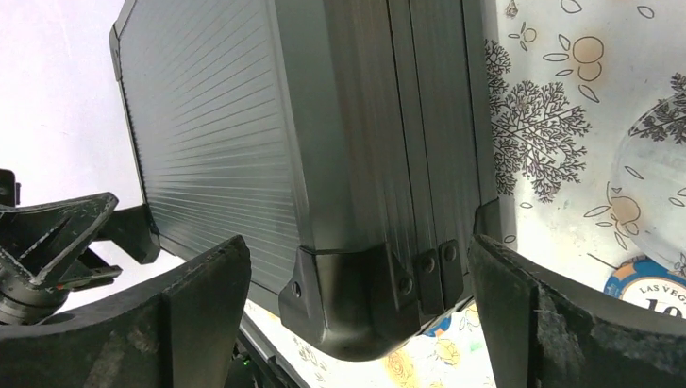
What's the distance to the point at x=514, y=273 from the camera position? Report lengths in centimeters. About 10.3 centimetres
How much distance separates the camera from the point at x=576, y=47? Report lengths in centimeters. About 14.8 centimetres
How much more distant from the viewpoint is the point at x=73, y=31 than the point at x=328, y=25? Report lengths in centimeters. About 44.7 centimetres
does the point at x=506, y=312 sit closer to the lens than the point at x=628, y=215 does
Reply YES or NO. YES
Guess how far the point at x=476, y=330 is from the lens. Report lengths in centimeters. About 21.7 centimetres
